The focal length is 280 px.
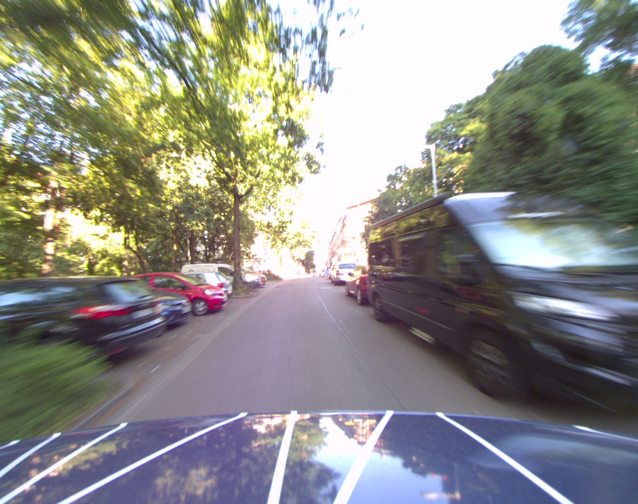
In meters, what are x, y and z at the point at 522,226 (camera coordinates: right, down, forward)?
(2.46, -0.30, 3.73)

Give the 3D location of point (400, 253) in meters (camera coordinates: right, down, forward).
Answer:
(1.53, 0.05, 5.56)

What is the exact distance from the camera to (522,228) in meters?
3.75

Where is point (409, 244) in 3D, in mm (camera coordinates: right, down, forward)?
(1546, -112, 5103)

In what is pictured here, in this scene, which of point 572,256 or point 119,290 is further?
point 119,290

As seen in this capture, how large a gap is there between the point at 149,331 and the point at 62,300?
134 centimetres

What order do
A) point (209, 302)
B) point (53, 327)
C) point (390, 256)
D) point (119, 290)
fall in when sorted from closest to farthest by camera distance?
1. point (53, 327)
2. point (119, 290)
3. point (390, 256)
4. point (209, 302)

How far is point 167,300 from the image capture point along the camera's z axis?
23.4 ft

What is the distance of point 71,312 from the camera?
3.75m

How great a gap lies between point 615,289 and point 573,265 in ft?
2.13

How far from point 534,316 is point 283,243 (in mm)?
37561

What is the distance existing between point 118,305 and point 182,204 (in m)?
20.7

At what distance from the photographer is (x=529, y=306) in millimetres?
2859

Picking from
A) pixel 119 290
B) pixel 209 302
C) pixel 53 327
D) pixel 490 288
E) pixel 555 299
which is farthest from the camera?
pixel 209 302

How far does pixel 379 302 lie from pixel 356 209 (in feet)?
200

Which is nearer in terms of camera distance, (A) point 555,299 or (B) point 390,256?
(A) point 555,299

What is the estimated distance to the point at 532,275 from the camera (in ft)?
11.5

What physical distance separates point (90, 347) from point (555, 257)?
20.1ft

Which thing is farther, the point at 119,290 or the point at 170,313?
the point at 170,313

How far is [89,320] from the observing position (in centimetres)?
371

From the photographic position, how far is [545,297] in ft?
9.42

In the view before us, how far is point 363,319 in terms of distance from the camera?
820 centimetres

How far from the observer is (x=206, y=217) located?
23763mm
